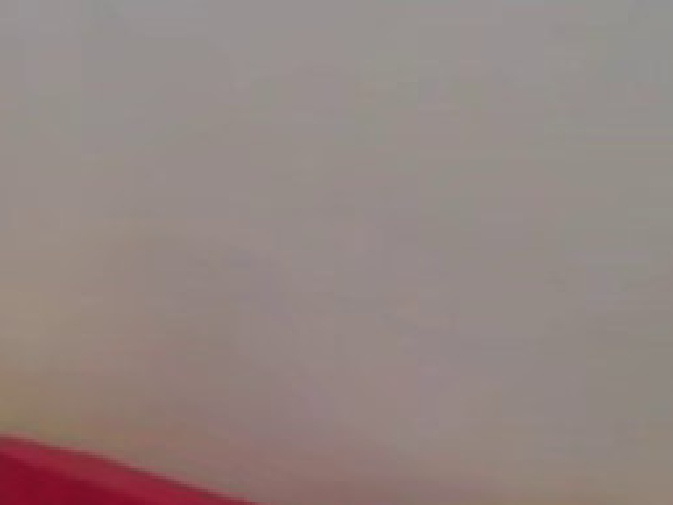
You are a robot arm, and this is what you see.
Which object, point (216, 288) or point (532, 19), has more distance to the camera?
point (216, 288)

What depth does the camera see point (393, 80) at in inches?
14.5 inches

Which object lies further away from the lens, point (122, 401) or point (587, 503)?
point (122, 401)

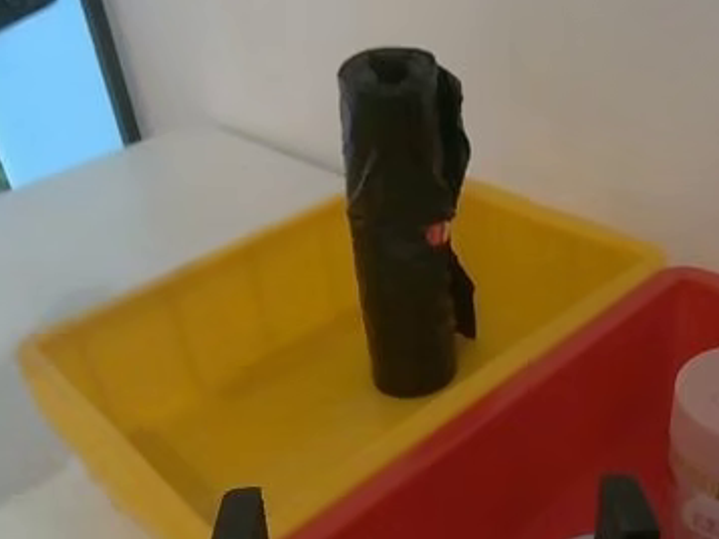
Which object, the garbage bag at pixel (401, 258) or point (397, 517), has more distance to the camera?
the garbage bag at pixel (401, 258)

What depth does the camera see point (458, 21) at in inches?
18.7 inches

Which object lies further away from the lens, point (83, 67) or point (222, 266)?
point (83, 67)

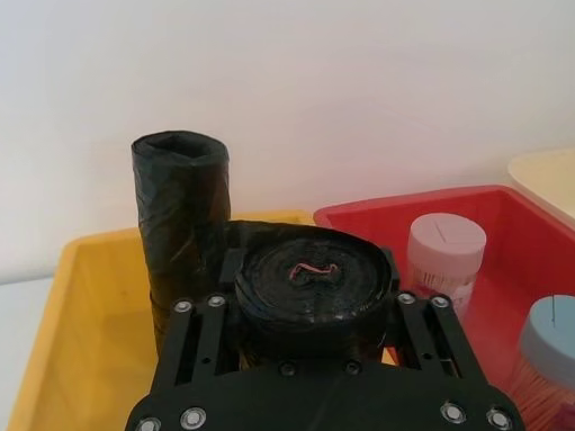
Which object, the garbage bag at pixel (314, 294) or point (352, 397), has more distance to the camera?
the garbage bag at pixel (314, 294)

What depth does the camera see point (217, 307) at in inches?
5.8 inches

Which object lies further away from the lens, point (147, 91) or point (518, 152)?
point (518, 152)

